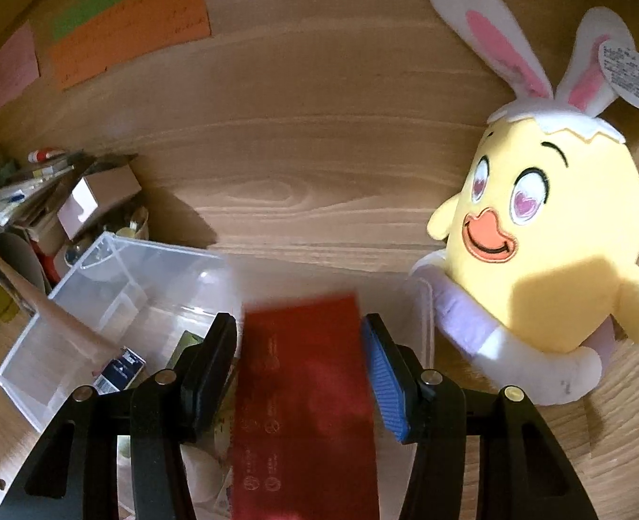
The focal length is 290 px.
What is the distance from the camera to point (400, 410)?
7.1 cm

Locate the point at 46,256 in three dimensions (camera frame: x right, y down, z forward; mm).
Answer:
(-297, 0, 216)

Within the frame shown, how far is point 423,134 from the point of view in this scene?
0.211 metres

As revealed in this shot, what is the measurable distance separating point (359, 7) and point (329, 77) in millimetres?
62

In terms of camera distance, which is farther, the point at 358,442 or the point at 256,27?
the point at 256,27

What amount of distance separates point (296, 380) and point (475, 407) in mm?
62

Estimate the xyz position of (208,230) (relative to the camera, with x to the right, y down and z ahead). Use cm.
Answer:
(-12.1, -3.2, 30.1)

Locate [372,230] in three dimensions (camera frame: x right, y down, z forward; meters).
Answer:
(0.052, -0.029, 0.281)

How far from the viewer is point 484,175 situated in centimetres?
15.1

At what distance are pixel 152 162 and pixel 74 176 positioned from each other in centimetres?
8.6

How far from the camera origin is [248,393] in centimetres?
9.5

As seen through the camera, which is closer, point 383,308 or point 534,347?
point 534,347

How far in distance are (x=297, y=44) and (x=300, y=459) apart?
0.243 metres

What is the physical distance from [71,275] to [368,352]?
0.221 meters

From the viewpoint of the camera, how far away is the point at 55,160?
219 mm

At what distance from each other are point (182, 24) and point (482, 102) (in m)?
0.249

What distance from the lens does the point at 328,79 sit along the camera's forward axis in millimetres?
191

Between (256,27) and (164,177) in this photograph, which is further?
(164,177)

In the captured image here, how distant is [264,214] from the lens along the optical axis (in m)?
0.283

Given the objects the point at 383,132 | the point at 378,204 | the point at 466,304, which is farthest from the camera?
the point at 378,204

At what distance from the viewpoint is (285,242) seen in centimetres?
30.2

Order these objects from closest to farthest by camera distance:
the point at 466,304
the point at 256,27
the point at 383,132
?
the point at 466,304, the point at 256,27, the point at 383,132

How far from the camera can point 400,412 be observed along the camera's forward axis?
7.1 cm
